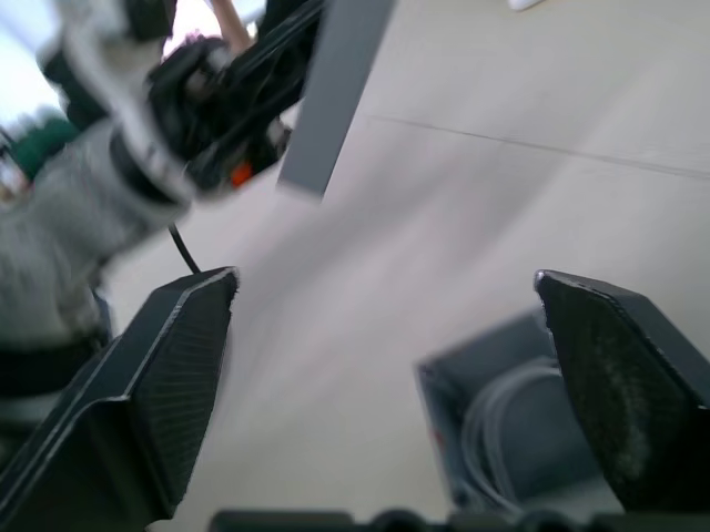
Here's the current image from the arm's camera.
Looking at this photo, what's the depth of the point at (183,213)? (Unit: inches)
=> 9.2 inches
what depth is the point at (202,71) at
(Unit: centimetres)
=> 17.9 centimetres
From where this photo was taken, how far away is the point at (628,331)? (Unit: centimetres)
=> 6.8 centimetres
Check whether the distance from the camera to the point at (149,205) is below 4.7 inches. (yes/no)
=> No
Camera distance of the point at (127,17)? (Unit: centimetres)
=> 17.4 centimetres
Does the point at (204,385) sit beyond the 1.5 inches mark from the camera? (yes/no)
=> Yes
